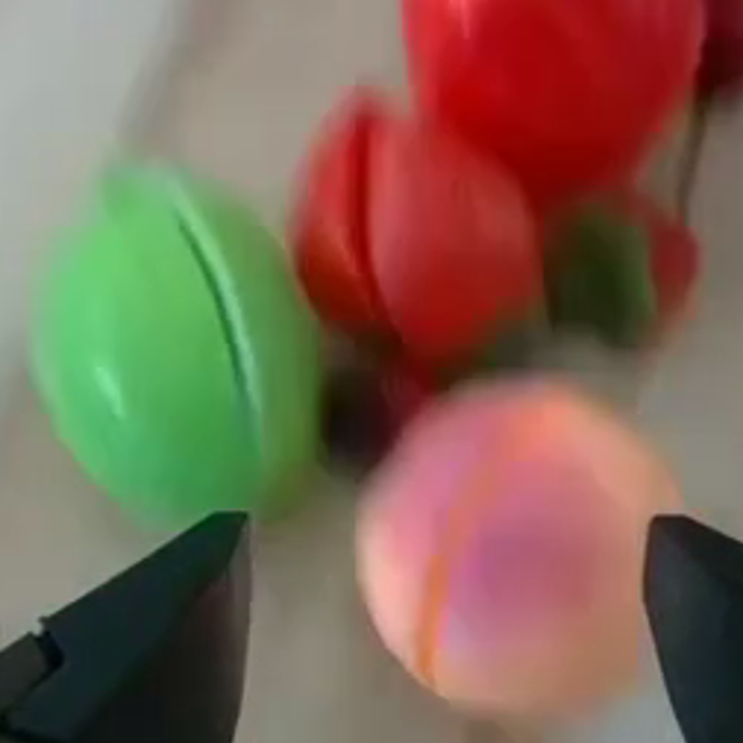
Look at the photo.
Input: If a vertical crop line were drawn between the pink-orange peach and the green fruit at x=174, y=368, which side, left or right, should you keep to retain the green fruit at x=174, y=368?
Output: Left
Input: Suppose a bug flipped the camera feed horizontally. Would the green fruit at x=174, y=368 then show up to the right or left of the pink-orange peach?
Output: Right
Input: In a top-to-bottom list of what's in the photo, would the pink-orange peach be placed after the large strawberry at x=418, y=230?
Output: Yes
